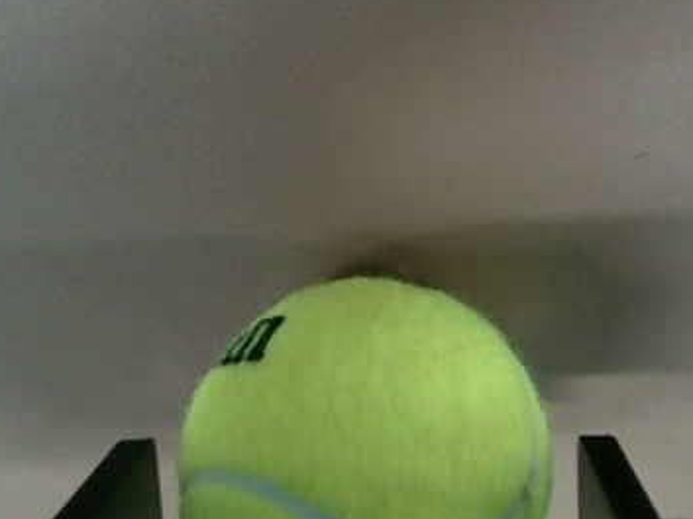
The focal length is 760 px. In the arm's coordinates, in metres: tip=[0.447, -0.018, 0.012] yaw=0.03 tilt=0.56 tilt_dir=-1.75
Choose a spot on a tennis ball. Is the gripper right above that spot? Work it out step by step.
Tennis ball: at (364, 462)
Spot straight below the gripper: (381, 388)
Gap right in the image ≈ 0.006 m (as if seen from straight overhead; perspective puts the point's pixel left of the landing spot)
Gap up in the image ≈ 0.045 m (as if seen from straight overhead; perspective puts the point's pixel below the landing spot)
Image right, in the arm's axes = (cos(yaw), sin(yaw)) = (cos(0.03), sin(0.03)) = (1.000, 0.030)
Image up, in the arm's axes = (-sin(yaw), cos(yaw)) = (-0.030, 1.000)
Move = gap right × image right + gap up × image up = 0.006 × (1.000, 0.030) + 0.045 × (-0.030, 1.000) = (0.005, 0.045) m
New position = tip + move = (0.447, -0.018) + (0.005, 0.045) = (0.452, 0.027) m
Length of the move = √(0.005² + 0.045²) = 0.045 m
Lined up (within 0.02 m)? 0.045 ≥ 0.02, so no
